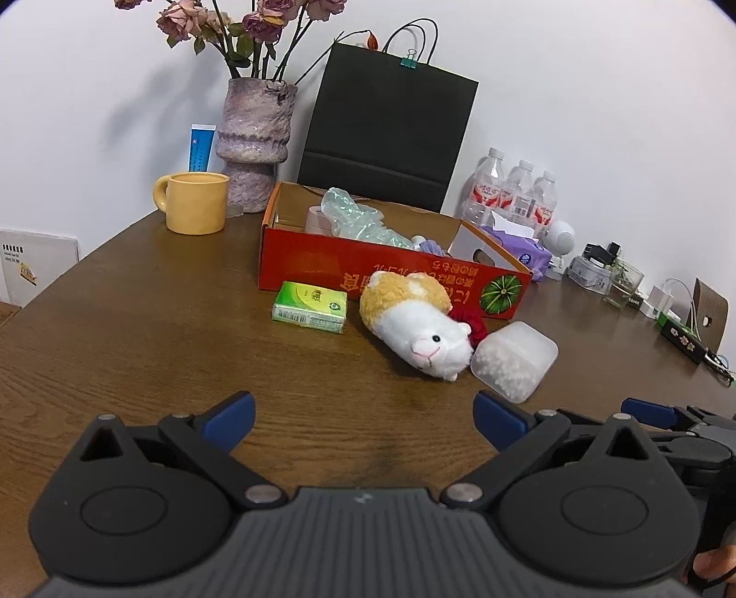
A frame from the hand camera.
Figure out the length of the green packet.
(1) 5.2 inches
(2) 2.7 inches
2

Nearer to camera: the green packet, or the black paper bag?
(1) the black paper bag
(2) the green packet
2

What distance separates the yellow mug from the camera?
(1) 16.5 inches
(2) 2.5 inches
(3) 4.7 inches
(4) 8.8 inches
1

Which one is more in the foreground, the translucent plastic box at (515, 361) or the red cardboard box at (322, 267)?
(1) the translucent plastic box
(2) the red cardboard box
1

